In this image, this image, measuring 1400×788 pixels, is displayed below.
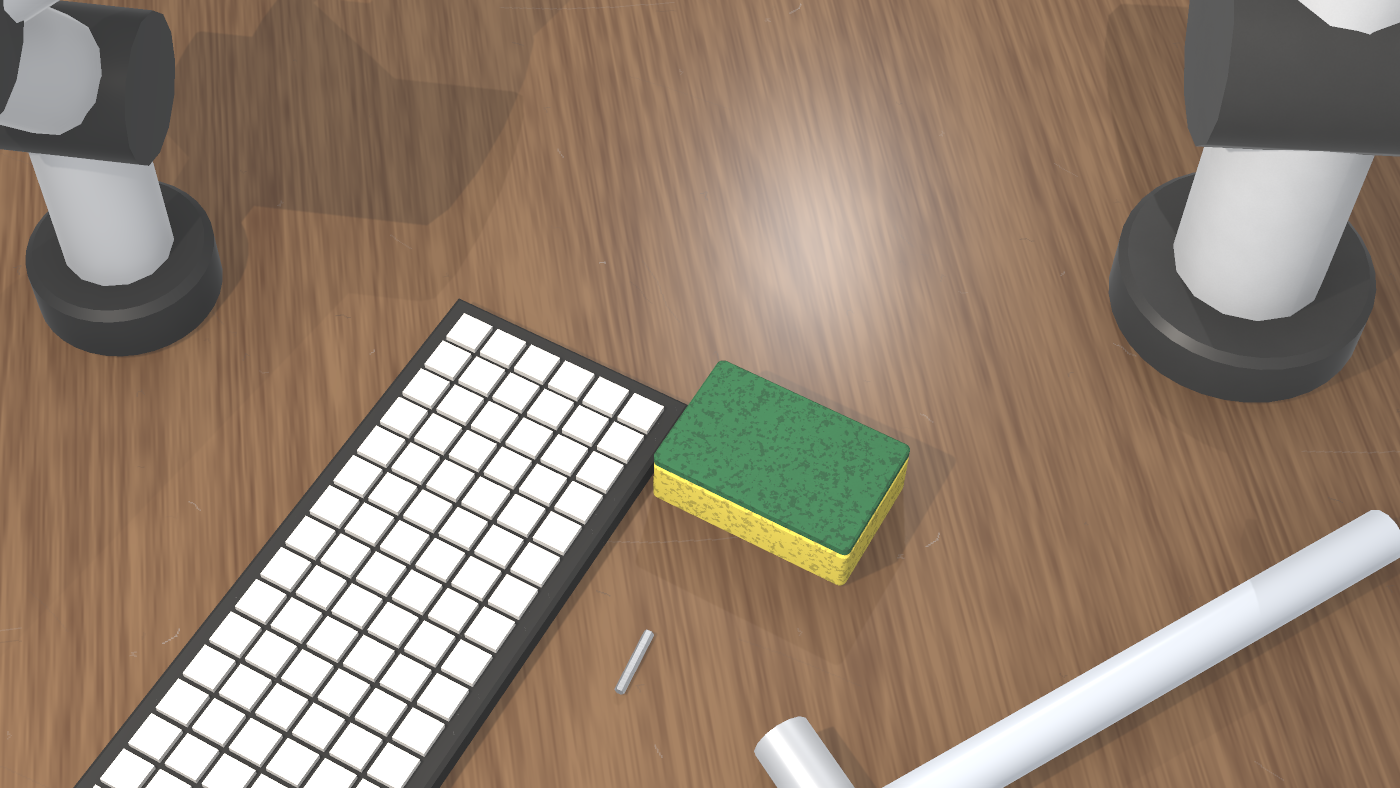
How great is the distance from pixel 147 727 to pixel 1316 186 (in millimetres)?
558

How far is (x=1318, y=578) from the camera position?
0.972 m

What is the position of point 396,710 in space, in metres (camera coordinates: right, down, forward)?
(-0.130, 0.135, 0.932)

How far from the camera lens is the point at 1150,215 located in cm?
107.8

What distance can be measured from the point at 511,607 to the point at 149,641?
16.2cm

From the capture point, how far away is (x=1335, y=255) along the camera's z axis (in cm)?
106.6

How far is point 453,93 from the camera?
116.2cm

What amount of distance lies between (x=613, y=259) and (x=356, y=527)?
0.205 metres

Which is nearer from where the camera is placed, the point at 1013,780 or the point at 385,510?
the point at 1013,780

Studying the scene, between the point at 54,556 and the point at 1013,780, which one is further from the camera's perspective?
the point at 54,556

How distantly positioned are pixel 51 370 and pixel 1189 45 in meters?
0.556

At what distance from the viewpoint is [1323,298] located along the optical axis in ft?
3.445

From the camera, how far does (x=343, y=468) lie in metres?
1.002

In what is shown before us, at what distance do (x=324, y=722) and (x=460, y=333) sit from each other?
0.696 ft

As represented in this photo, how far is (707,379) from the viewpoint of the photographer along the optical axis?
101.6cm

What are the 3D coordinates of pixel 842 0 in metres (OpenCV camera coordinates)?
(0.079, -0.218, 1.209)

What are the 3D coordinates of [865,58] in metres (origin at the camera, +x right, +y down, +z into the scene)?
(0.090, -0.182, 1.183)

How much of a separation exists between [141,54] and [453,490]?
9.30 inches

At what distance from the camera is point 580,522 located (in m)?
0.992

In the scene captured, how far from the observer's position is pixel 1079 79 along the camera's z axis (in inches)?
46.38
